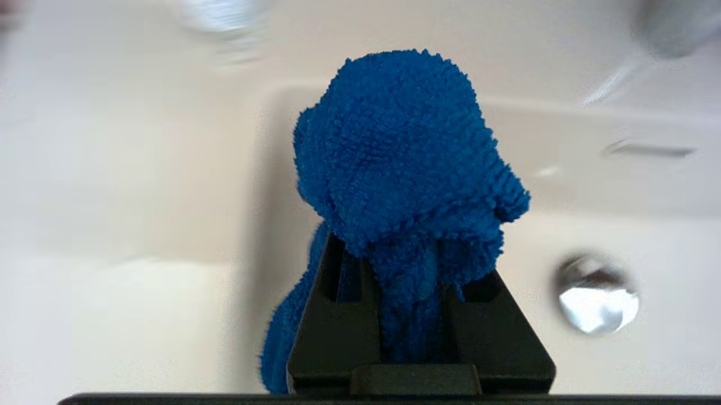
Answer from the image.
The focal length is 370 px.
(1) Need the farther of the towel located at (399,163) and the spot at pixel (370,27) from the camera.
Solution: The spot at pixel (370,27)
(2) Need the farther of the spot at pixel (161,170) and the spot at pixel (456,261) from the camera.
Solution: The spot at pixel (161,170)
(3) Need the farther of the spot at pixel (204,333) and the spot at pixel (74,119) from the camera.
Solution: The spot at pixel (74,119)
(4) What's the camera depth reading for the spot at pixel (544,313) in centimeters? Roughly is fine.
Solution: About 34 cm
